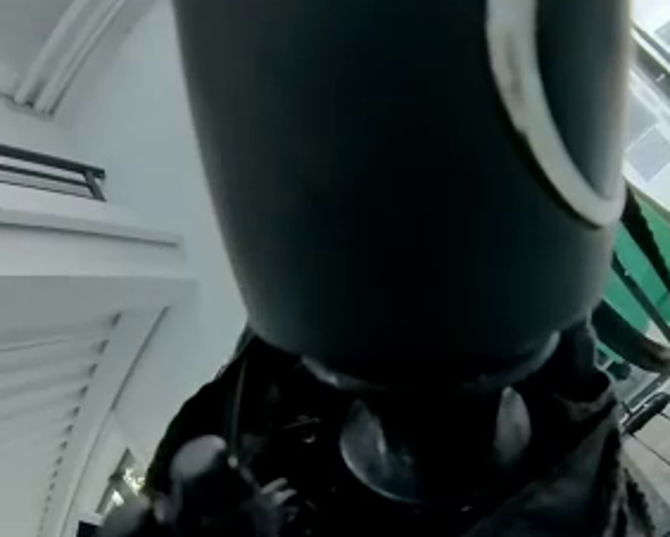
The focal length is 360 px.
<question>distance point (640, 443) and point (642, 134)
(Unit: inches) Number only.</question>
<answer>69.8</answer>
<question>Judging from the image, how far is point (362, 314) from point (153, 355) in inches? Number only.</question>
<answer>106.1</answer>
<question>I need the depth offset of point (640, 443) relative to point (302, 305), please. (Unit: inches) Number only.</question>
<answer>43.7</answer>
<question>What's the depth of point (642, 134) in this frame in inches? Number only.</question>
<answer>62.7</answer>
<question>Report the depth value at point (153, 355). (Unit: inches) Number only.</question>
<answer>94.7</answer>
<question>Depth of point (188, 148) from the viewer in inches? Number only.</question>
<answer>93.7</answer>
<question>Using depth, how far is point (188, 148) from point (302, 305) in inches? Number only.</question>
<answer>102.5</answer>
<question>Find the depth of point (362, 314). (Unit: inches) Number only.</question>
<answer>2.8</answer>
